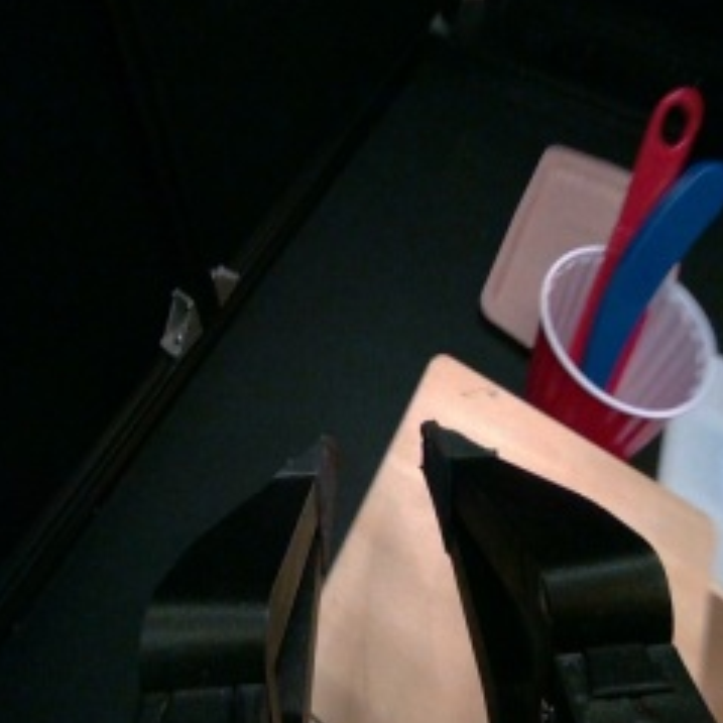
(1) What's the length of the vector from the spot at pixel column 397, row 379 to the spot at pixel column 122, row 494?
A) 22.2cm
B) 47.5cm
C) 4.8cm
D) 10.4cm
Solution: A
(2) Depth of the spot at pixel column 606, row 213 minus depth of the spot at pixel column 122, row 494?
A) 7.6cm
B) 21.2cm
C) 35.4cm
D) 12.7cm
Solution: D
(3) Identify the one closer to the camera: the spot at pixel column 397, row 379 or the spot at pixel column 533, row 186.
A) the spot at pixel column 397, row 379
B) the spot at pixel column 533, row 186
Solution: A
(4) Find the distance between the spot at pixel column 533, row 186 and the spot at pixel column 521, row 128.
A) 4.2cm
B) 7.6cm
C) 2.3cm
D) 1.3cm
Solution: B
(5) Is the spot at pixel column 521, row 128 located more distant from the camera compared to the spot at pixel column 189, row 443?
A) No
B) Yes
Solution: B
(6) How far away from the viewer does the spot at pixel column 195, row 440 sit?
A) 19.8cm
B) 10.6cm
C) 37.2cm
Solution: C
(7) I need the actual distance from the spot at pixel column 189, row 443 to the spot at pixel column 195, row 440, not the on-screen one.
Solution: 0.5cm.
